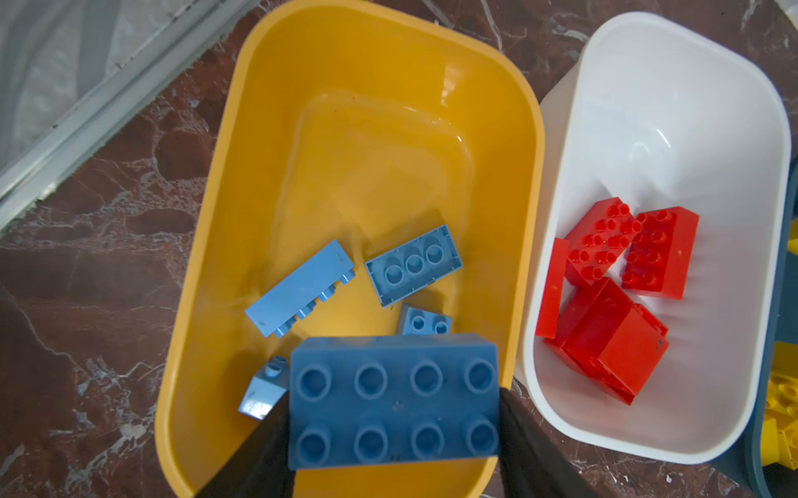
Considering only the image's vertical axis, the way the yellow tub at (380, 133) lies from the blue brick at (395, 398) is up.
Pushing the yellow tub at (380, 133) to the blue brick at (395, 398) moves it, in depth from the camera, closer
